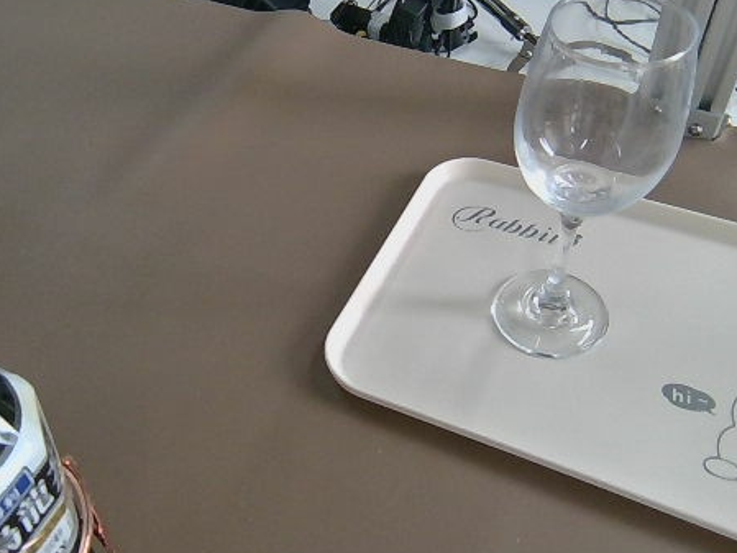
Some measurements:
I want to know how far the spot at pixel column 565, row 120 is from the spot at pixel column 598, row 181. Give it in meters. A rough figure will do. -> Approx. 0.03 m
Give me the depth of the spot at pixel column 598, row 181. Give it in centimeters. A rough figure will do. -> Approx. 35 cm
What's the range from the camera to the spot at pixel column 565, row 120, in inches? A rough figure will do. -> Approx. 13 in
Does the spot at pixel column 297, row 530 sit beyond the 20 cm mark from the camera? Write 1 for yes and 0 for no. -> 1
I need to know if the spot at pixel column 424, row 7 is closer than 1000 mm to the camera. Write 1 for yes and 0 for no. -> 1
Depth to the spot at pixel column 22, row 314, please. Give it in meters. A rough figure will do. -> Approx. 0.49 m
